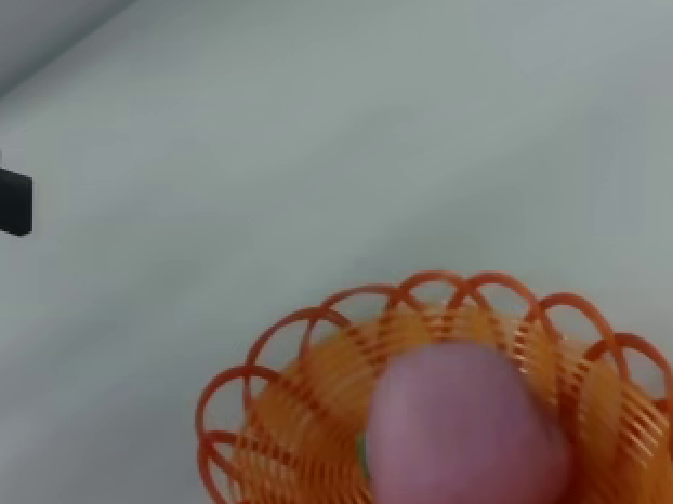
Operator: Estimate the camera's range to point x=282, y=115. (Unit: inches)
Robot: I'd say 29.4 in.
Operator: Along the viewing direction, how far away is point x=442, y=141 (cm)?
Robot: Approximately 66.0 cm.
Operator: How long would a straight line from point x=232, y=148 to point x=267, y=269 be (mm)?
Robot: It's about 124 mm.
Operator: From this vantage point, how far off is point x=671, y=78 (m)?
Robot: About 0.622 m.
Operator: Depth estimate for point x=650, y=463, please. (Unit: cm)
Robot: That's 43.2 cm.
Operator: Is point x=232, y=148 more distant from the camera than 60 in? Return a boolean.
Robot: False
